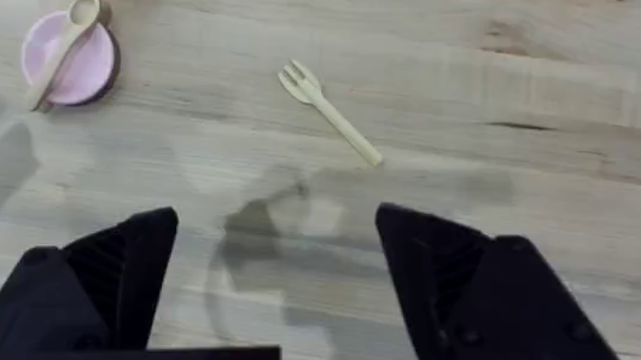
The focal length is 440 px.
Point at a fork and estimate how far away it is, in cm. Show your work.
Pixel: (331, 110)
Endpoints: (283, 66), (381, 163)
Size in the image = sqrt((381 - 283)^2 + (163 - 66)^2) = 138 px
True size: about 11.4 cm
Depth = focal length * true size / size in the image = 440 * 11.4 / 138 = 36.3 cm
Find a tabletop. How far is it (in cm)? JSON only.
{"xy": [510, 81], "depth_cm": 36.5}
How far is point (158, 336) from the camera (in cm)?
37.5
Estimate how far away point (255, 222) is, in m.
0.372
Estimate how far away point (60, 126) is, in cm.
38.0
